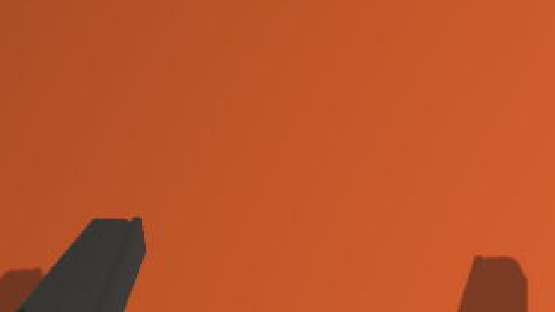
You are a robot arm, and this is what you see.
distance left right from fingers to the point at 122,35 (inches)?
I'd say 3.2 inches to the left.
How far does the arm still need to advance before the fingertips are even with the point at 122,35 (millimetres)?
Approx. 140 millimetres.
